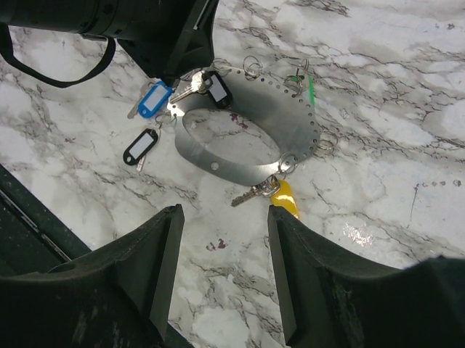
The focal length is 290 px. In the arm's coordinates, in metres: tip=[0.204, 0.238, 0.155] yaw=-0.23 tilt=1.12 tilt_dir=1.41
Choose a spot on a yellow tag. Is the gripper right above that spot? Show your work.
Yellow tag: at (283, 199)
Where the gripper would land: (251, 229)
Error right in the picture ≈ 0.034 m
Error up in the picture ≈ 0.029 m
Picture right, in the arm's axes = (cos(yaw), sin(yaw)) = (cos(-0.23), sin(-0.23)) = (0.974, -0.228)
Picture up, in the arm's axes = (-sin(yaw), cos(yaw)) = (0.228, 0.974)
Move = error right * picture right + error up * picture up = 0.034 * (0.974, -0.228) + 0.029 * (0.228, 0.974) = (0.040, 0.020) m
New position = tip + move = (0.204, 0.238) + (0.040, 0.020) = (0.244, 0.258) m
Length of the move = sqrt(0.040^2 + 0.020^2) = 0.045 m
Lined up (within 0.02 m)? 0.045 >= 0.02, so no
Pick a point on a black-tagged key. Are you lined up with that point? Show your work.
Black-tagged key: at (147, 139)
Where the gripper would land: (251, 229)
Error right in the picture ≈ -0.113 m
Error up in the picture ≈ 0.101 m
Picture right, in the arm's axes = (cos(yaw), sin(yaw)) = (cos(-0.23), sin(-0.23)) = (0.974, -0.228)
Picture up, in the arm's axes = (-sin(yaw), cos(yaw)) = (0.228, 0.974)
Move = error right * picture right + error up * picture up = -0.113 * (0.974, -0.228) + 0.101 * (0.228, 0.974) = (-0.087, 0.124) m
New position = tip + move = (0.204, 0.238) + (-0.087, 0.124) = (0.117, 0.362) m
Length of the move = sqrt((-0.087)^2 + 0.124^2) = 0.151 m
Lined up (within 0.02 m)? 0.151 >= 0.02, so no
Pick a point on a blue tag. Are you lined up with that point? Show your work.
Blue tag: at (160, 92)
Where the gripper would land: (251, 229)
Error right in the picture ≈ -0.097 m
Error up in the picture ≈ 0.154 m
Picture right, in the arm's axes = (cos(yaw), sin(yaw)) = (cos(-0.23), sin(-0.23)) = (0.974, -0.228)
Picture up, in the arm's axes = (-sin(yaw), cos(yaw)) = (0.228, 0.974)
Move = error right * picture right + error up * picture up = -0.097 * (0.974, -0.228) + 0.154 * (0.228, 0.974) = (-0.059, 0.172) m
New position = tip + move = (0.204, 0.238) + (-0.059, 0.172) = (0.145, 0.410) m
Length of the move = sqrt((-0.059)^2 + 0.172^2) = 0.182 m
Lined up (within 0.02 m)? 0.182 >= 0.02, so no
